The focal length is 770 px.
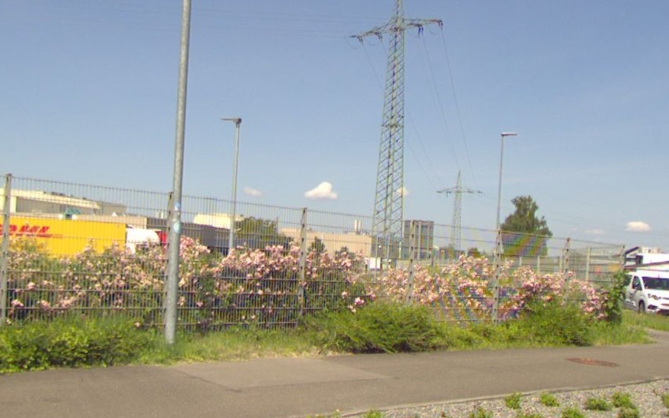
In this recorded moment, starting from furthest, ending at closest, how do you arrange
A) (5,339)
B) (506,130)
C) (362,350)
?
(506,130)
(362,350)
(5,339)

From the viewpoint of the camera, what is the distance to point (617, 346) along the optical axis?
48.0 feet

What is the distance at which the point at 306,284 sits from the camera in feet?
37.3

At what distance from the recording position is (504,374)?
9.78 metres

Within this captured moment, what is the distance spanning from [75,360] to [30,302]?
1.06m

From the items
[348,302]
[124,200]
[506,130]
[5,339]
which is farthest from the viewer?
[506,130]

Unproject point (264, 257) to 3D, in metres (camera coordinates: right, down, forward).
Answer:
(-1.00, 0.65, 10.81)

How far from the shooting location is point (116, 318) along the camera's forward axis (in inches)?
343

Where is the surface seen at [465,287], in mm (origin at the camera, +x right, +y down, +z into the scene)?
(2561, 1518, 15922)

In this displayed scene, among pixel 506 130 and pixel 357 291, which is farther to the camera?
pixel 506 130

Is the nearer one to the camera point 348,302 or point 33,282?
point 33,282

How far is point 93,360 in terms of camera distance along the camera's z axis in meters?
8.08

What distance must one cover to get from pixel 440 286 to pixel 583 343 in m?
2.86

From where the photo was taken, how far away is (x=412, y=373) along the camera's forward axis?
9319 millimetres

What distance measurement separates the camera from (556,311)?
15512mm

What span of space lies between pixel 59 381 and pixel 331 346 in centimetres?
447

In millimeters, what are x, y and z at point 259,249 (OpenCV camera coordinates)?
(-1151, 594, 11708)

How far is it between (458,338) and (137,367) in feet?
20.8

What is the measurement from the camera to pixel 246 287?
10675 mm

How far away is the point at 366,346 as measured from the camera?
11058 mm

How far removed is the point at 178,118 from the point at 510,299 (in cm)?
868

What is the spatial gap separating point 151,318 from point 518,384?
433 cm

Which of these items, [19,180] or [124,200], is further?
[124,200]
